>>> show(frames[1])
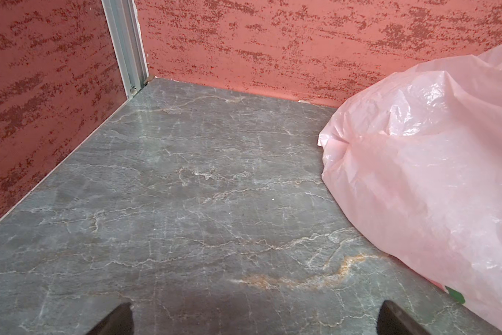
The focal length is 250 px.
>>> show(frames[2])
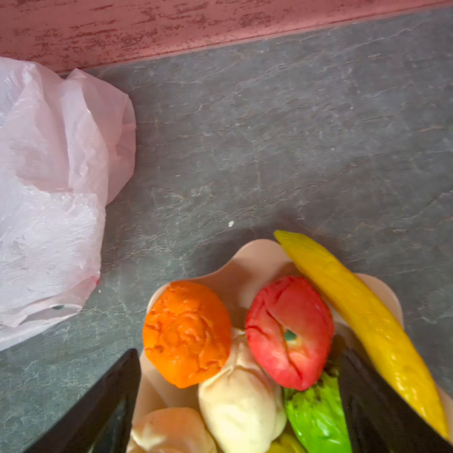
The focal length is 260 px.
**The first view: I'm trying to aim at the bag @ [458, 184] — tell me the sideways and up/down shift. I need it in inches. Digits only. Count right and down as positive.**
(5.8, -0.1)

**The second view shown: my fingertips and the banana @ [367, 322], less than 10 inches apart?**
yes

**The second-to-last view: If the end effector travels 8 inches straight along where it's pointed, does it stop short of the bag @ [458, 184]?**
no

